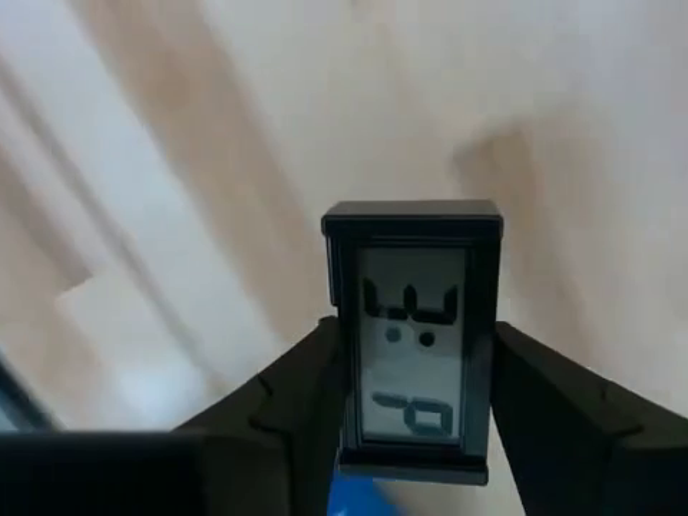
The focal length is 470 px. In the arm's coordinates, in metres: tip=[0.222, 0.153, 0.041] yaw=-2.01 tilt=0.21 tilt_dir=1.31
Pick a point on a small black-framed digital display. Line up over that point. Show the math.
Small black-framed digital display: pixel (413, 337)
Spot straight below the gripper: (417, 339)
Error right in the image ≈ 0.000 m
Error up in the image ≈ 0.007 m
Image right, in the arm's axes = (cos(yaw), sin(yaw)) = (cos(-2.01), sin(-2.01)) = (-0.425, -0.905)
Image up, in the arm's axes = (-sin(yaw), cos(yaw)) = (0.905, -0.425)
Move = error right × image right + error up × image up = 0.000 × (-0.425, -0.905) + 0.007 × (0.905, -0.425) = (0.006, -0.003) m
New position = tip + move = (0.222, 0.153) + (0.006, -0.003) = (0.228, 0.150) m
Length of the move = √(0.006² + (-0.003)²) = 0.007 m
Already lined up (within 0.02 m)? 0.007 < 0.02, so yes
